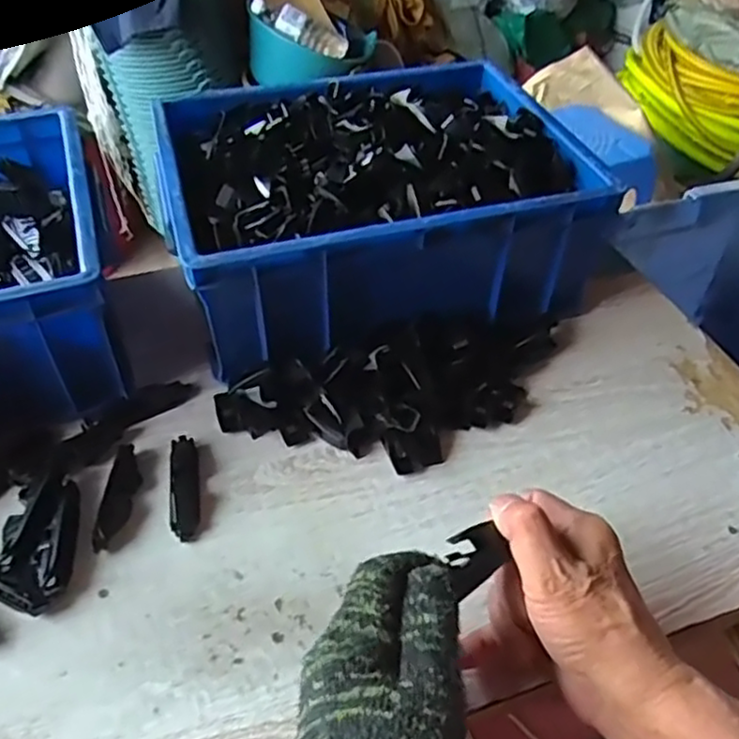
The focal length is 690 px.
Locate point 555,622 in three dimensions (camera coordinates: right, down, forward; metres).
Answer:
(0.091, 0.123, 0.335)

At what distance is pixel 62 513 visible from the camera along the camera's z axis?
1.470 feet

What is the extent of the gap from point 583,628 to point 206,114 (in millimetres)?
528

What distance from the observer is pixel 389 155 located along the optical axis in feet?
1.765

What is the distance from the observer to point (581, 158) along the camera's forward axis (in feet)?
1.828

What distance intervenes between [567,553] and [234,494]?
0.766ft

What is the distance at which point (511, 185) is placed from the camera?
1.764 feet

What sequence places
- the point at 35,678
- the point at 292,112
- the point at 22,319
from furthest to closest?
the point at 292,112
the point at 22,319
the point at 35,678

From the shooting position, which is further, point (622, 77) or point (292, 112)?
point (622, 77)

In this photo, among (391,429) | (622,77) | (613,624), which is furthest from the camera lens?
(622,77)

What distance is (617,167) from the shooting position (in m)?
1.457

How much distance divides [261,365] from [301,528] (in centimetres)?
14.2

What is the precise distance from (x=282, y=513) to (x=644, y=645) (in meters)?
0.241

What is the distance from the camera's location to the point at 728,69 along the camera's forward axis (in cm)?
168.8

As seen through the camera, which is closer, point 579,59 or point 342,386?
point 342,386

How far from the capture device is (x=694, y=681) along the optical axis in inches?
12.42

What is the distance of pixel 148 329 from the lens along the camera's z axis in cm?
69.8

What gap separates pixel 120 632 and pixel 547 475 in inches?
11.83

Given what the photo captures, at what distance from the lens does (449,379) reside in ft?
1.763

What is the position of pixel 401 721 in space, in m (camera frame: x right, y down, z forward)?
(0.014, 0.150, 0.294)

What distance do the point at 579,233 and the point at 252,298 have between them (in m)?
0.266

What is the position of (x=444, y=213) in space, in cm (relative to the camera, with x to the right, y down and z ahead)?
(5.5, -11.4, 50.2)

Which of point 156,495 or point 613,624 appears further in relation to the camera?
point 156,495
